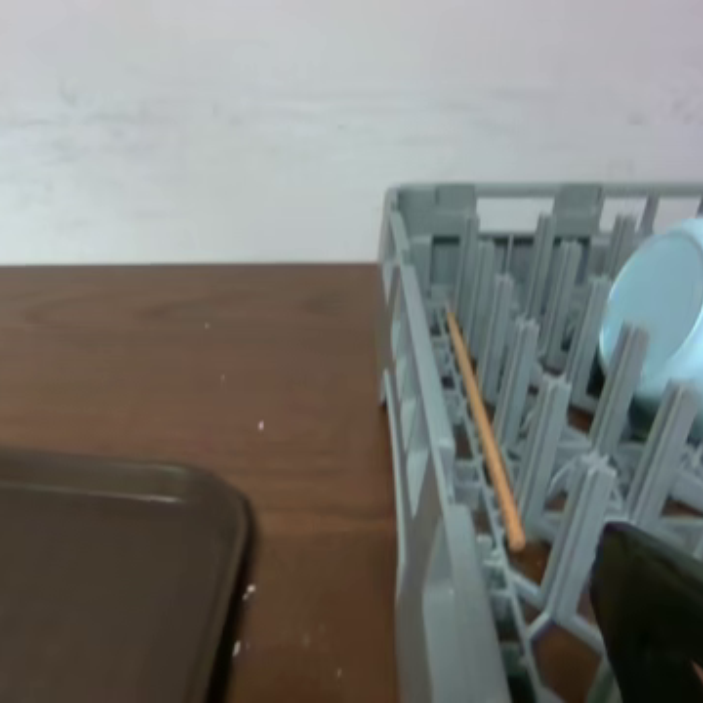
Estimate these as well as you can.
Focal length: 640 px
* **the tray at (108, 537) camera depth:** 0.321m
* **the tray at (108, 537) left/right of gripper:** left
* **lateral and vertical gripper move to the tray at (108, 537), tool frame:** left by 0.083m, down by 0.150m
